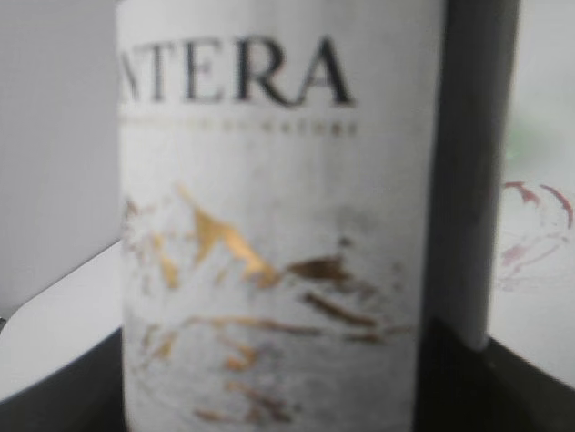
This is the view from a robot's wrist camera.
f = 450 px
Question: whats closer to the camera the spot at pixel (342, 286) or the spot at pixel (489, 354)
Answer: the spot at pixel (342, 286)

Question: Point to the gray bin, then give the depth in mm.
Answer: The camera can't see the gray bin from here.

Question: I need the actual distance from the label at (279, 225) to the spot at pixel (549, 251), not the on-screen one.
Answer: 190 millimeters

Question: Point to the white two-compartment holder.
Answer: No white two-compartment holder in view, so I can't say.

